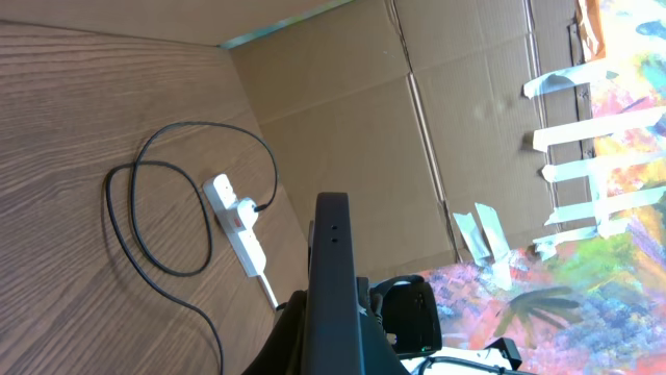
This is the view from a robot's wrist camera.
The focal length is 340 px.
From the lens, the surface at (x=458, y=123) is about 92.7 centimetres away.
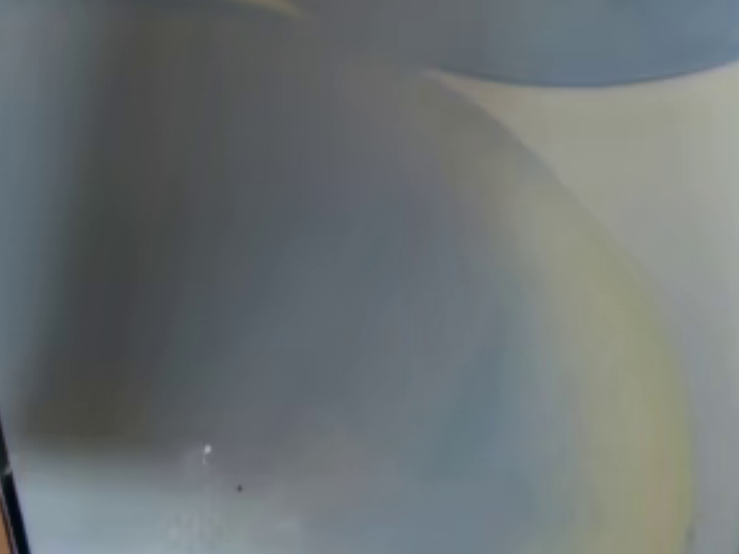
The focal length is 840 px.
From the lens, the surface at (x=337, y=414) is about 7.2 centimetres away.
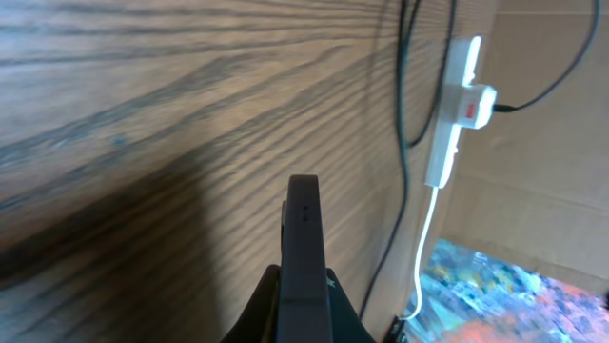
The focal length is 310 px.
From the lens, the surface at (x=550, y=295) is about 81.2 centimetres away.
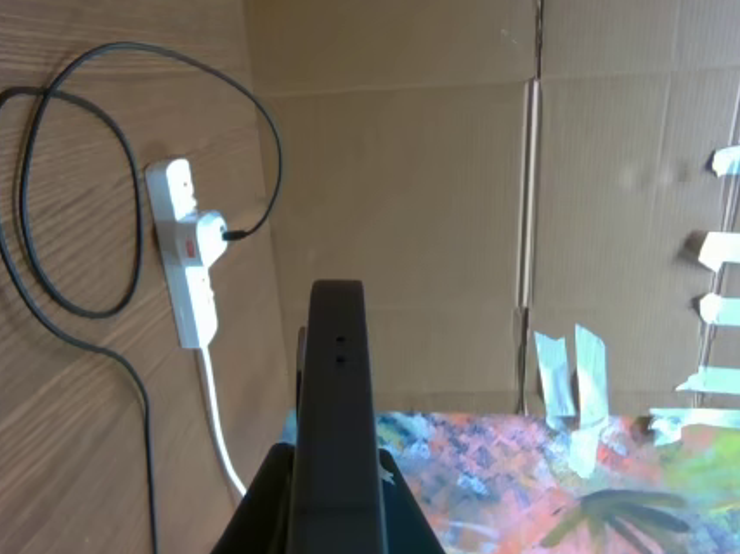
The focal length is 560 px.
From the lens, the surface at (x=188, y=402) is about 63.1 centimetres away.
